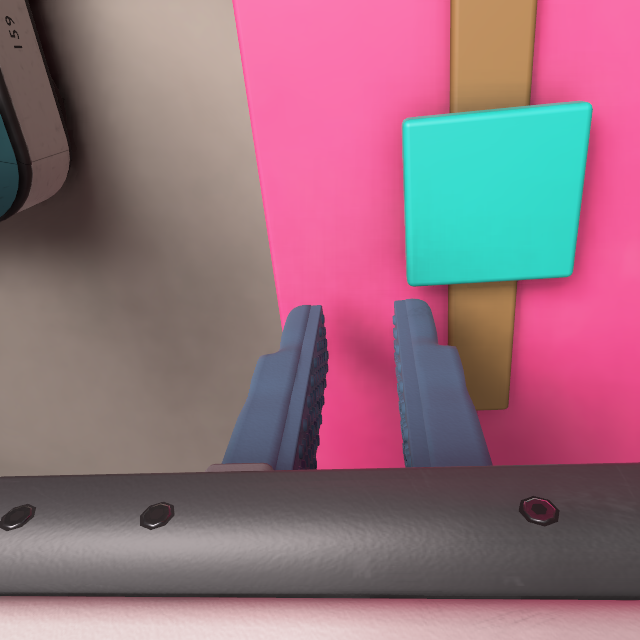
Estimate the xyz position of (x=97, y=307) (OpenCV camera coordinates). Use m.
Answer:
(-0.464, -0.026, 1.094)

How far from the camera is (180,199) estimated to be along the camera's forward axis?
975 millimetres

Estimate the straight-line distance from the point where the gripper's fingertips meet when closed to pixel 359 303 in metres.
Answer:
0.021

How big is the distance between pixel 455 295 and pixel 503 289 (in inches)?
0.60

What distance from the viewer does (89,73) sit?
88.8cm

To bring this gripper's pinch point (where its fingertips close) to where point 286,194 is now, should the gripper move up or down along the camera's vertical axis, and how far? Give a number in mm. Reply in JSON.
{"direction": "up", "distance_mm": 43}

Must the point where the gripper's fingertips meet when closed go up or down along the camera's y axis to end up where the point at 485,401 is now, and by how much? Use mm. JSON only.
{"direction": "down", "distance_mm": 26}

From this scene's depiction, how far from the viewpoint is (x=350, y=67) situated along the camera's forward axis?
14.9 centimetres

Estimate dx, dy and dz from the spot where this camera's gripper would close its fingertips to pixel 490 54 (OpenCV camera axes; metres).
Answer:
(0.033, -0.075, -0.023)

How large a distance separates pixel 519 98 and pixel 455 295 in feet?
0.200

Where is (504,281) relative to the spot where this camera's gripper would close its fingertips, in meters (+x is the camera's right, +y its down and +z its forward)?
(0.047, -0.016, 0.006)

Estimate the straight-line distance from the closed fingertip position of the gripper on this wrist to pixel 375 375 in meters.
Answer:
0.038

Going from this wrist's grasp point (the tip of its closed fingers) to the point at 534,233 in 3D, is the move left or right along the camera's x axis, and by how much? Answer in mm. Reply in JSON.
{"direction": "right", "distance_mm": 50}

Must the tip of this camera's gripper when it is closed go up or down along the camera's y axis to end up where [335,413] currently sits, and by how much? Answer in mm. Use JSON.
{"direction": "down", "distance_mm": 33}

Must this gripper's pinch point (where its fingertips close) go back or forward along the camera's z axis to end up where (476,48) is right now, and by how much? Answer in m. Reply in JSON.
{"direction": "back", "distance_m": 0.023}

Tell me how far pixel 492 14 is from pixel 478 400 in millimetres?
122

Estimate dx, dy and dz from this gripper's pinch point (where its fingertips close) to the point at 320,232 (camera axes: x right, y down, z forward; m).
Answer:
(-0.012, -0.032, 0.009)

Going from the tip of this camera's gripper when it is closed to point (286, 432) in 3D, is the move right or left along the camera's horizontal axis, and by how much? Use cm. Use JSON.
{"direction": "left", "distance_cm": 1.9}

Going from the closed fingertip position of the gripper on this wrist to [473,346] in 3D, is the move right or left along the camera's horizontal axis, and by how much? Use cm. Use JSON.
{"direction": "right", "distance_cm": 4.1}

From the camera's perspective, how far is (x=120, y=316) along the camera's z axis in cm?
110.0
